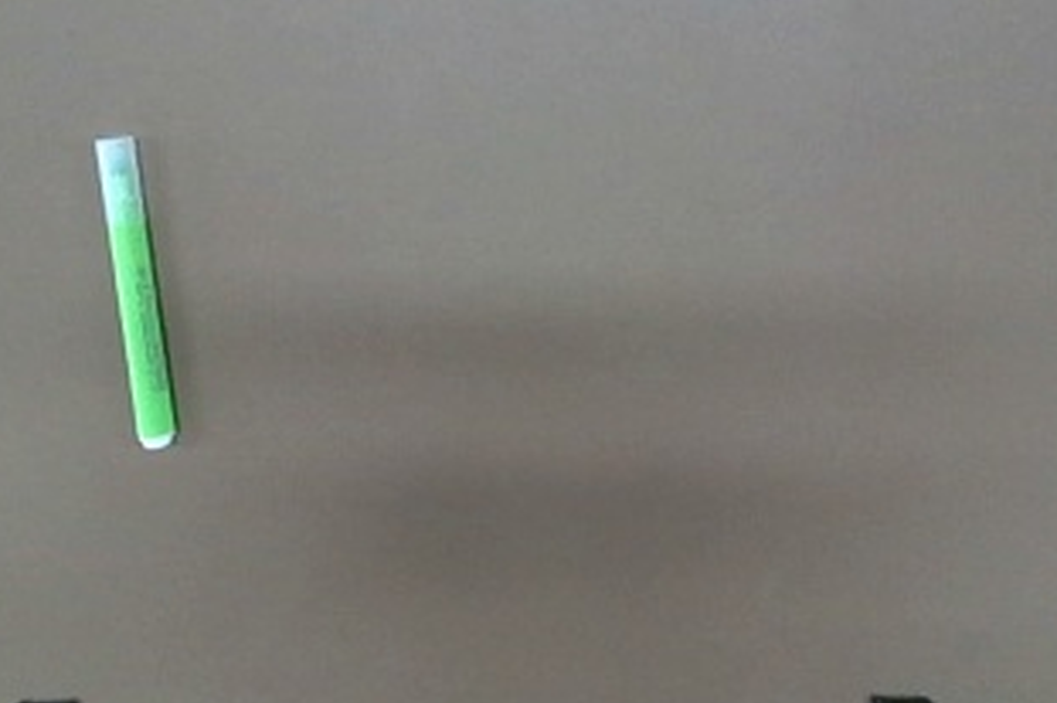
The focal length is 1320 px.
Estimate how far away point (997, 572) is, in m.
0.56
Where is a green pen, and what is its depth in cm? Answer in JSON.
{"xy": [137, 297], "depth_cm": 54.4}
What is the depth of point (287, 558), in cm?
57.2
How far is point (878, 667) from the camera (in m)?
0.57
